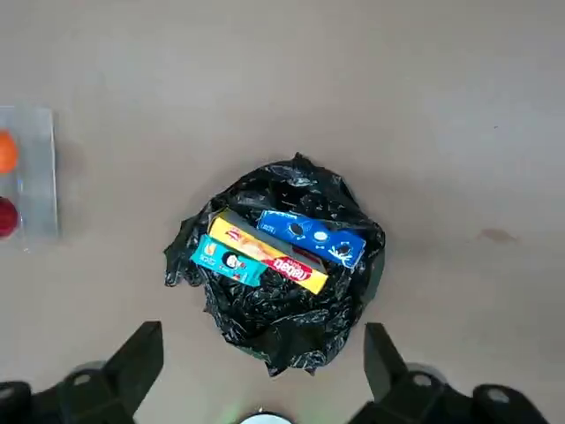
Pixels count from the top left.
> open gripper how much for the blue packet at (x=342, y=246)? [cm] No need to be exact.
Roughly 5 cm.
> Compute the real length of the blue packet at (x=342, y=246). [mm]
Around 177 mm, longest side.
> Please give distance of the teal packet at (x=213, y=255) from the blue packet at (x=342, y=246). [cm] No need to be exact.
About 22 cm, straight-line.
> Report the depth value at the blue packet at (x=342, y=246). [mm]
The blue packet at (x=342, y=246) sits about 561 mm away.
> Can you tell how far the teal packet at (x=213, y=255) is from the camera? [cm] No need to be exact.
Maybe 59 cm.
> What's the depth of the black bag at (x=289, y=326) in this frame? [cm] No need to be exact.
About 64 cm.
